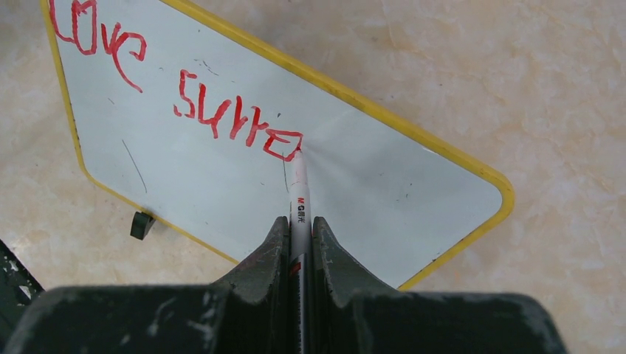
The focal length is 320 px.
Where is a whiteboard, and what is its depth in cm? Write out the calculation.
Location: (196, 107)
Edge pixels: (52, 45), (446, 258)
Apparent size = √((446 - 52)² + (258 - 45)²) = 448 px
Real size ≈ 29.5 cm
Distance from the camera = focal length · real size / apparent size = 320 · 29.5 / 448 = 21.1 cm
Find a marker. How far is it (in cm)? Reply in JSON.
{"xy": [300, 232], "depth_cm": 12.1}
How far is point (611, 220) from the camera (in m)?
0.343
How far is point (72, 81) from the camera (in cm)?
22.5
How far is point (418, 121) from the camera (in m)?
0.343
